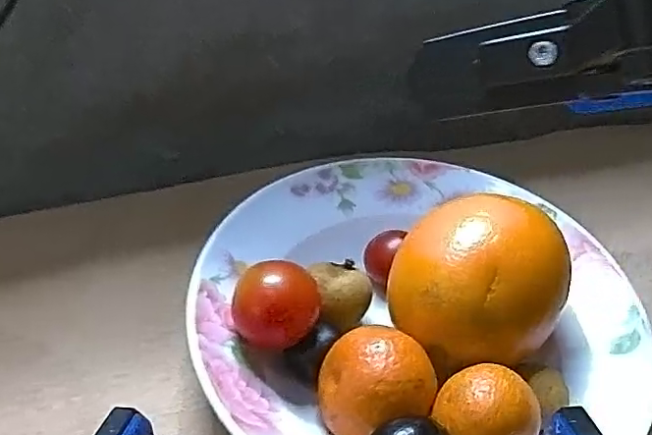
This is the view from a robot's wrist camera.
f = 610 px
width of the red tomato at (275, 307)? Answer in inches. Round it. Leave out the unit.
1

Range to the flowered white plate? Answer in inches. Round it. Leave out the unit.
10

Please report the distance between the lens and the red tomato at (275, 307). Answer in inches. Round it. Leave out the unit.
8

